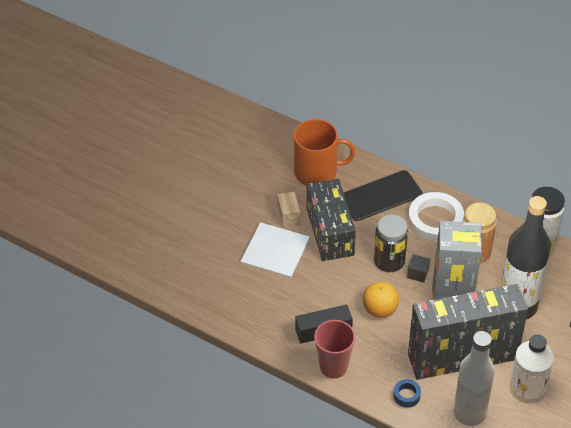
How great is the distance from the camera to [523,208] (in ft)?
12.39

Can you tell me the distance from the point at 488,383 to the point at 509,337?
0.483 ft

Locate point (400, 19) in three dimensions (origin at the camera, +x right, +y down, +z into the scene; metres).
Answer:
(0.339, -0.575, 4.243)

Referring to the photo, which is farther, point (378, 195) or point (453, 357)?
point (378, 195)

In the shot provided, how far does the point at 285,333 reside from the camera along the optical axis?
2.70 metres

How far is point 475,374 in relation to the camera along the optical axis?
2.45 meters

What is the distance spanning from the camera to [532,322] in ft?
8.88

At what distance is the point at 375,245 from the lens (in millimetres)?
2752

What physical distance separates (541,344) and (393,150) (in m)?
1.48

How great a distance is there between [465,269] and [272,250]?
0.41 meters

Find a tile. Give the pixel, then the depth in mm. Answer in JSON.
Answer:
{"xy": [275, 250], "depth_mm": 2817}

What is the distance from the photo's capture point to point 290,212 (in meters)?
2.83

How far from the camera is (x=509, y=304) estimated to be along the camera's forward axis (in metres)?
2.54

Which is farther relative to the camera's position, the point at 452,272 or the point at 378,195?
the point at 378,195

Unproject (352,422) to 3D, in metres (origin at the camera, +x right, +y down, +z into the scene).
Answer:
(0.158, 0.490, 3.365)

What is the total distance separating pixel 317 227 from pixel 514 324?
0.45 m

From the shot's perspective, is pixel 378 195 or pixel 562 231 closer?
pixel 378 195

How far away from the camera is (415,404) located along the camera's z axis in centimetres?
259.3
